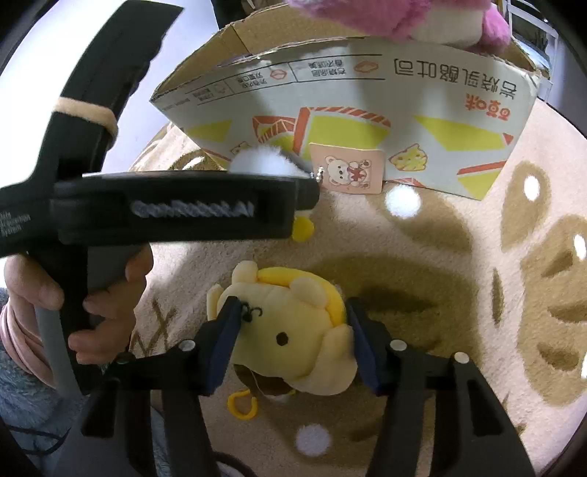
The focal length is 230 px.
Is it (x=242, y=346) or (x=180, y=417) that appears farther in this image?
(x=242, y=346)

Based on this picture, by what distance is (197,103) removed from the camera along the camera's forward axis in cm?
12.1

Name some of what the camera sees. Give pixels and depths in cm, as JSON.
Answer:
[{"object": "rug", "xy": [459, 294], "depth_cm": 11.0}, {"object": "yellow plush", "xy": [294, 323], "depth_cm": 10.6}]

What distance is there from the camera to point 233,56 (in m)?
0.176

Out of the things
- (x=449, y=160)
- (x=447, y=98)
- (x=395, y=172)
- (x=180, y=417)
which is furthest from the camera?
(x=395, y=172)

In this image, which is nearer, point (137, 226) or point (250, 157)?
point (137, 226)

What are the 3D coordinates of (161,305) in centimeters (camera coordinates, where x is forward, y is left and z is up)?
(19.4, 13.1, -6.1)

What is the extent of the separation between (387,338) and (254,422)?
12.1 cm

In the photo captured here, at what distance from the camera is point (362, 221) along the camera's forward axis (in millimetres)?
151

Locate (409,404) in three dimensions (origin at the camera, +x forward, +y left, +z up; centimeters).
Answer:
(4.8, -3.5, -4.8)

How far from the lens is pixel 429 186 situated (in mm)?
136

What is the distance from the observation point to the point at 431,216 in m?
0.133

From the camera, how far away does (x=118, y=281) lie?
9.1 centimetres

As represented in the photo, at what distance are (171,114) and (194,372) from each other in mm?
174

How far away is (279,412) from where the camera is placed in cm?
12.4

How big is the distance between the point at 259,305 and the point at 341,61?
12.4 centimetres

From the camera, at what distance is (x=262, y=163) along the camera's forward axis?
128mm

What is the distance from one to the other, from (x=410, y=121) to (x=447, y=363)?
0.112m
